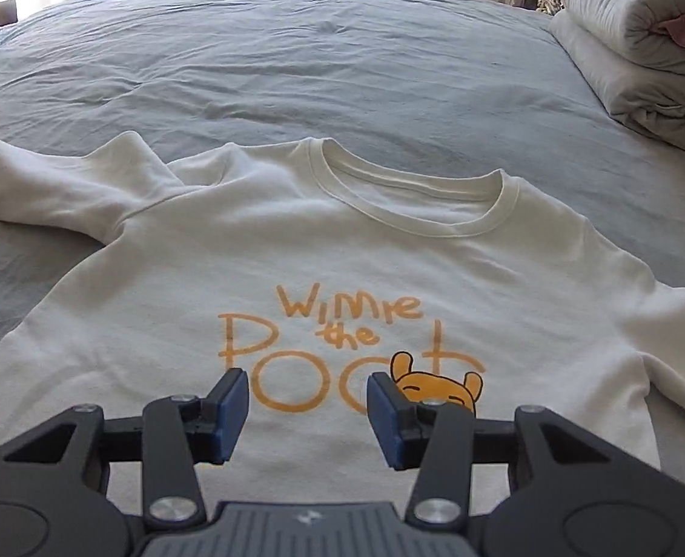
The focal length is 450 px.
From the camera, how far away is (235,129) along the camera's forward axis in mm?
396

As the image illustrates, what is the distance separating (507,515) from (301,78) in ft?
1.731

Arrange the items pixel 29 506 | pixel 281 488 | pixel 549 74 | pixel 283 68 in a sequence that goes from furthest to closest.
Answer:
1. pixel 549 74
2. pixel 283 68
3. pixel 281 488
4. pixel 29 506

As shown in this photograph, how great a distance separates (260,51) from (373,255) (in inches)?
17.42

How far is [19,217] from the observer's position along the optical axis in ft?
0.890

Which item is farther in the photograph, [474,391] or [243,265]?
[243,265]

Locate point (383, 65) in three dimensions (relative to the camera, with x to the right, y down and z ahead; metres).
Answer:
(0.059, -0.285, 0.557)

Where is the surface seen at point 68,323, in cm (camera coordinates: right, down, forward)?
(-15.2, 2.6, 21.6)

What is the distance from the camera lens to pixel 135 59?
563mm

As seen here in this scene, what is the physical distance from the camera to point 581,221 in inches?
11.95

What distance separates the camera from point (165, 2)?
0.899 m

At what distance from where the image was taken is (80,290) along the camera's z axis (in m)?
0.232

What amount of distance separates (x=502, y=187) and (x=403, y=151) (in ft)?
0.342

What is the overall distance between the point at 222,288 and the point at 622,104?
578 millimetres

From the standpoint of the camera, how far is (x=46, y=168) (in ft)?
0.984

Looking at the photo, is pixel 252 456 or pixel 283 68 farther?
pixel 283 68

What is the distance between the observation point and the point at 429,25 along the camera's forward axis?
30.43 inches
